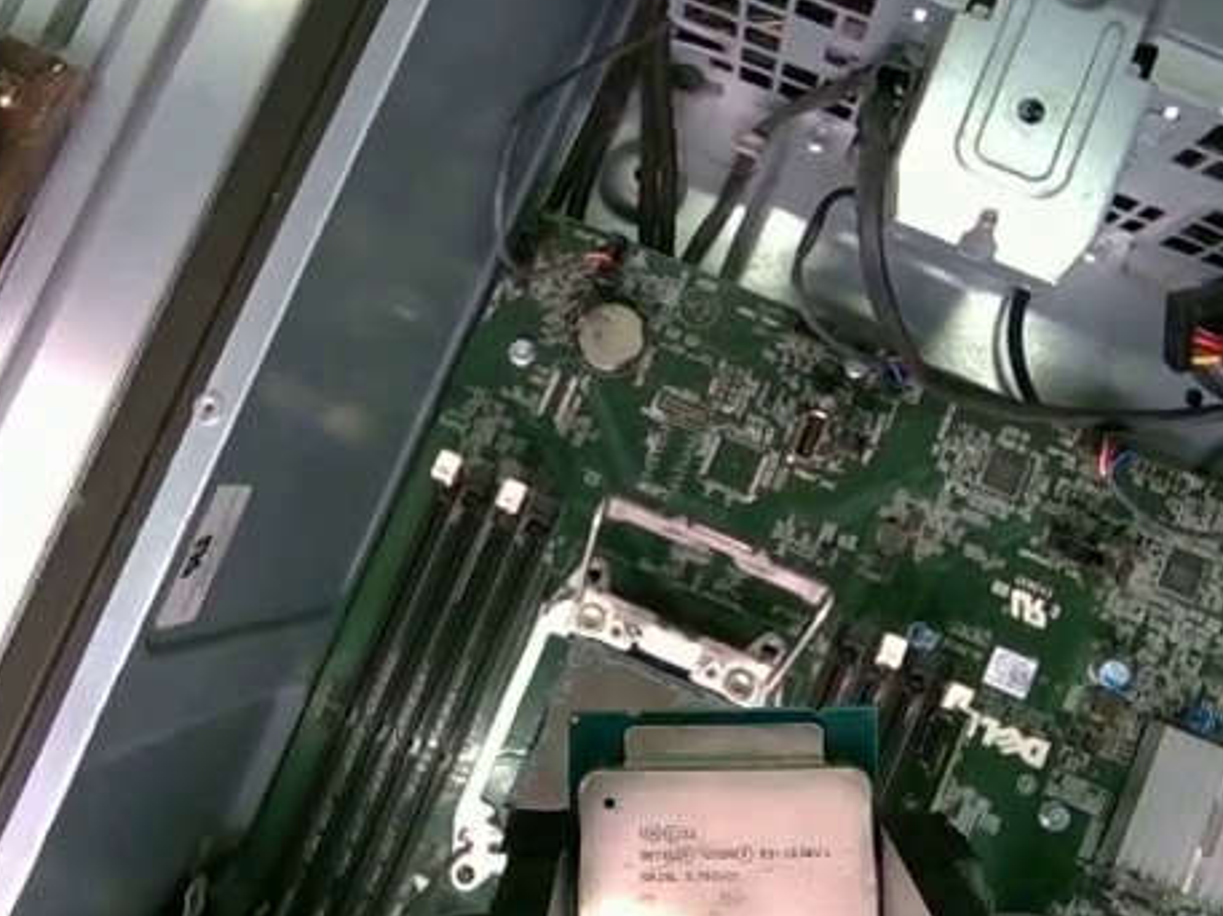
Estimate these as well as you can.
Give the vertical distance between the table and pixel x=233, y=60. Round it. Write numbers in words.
Zero centimetres.

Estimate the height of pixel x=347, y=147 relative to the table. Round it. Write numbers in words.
Seventeen centimetres.

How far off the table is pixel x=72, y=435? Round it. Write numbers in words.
Zero centimetres.

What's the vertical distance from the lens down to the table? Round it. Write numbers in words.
Thirty-three centimetres.

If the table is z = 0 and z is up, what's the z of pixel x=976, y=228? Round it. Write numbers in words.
Ten centimetres.

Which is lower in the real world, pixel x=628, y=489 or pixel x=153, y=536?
Pixel x=628, y=489.

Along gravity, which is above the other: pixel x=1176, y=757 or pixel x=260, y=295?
Pixel x=260, y=295.

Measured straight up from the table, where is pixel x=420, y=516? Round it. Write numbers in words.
Two centimetres.

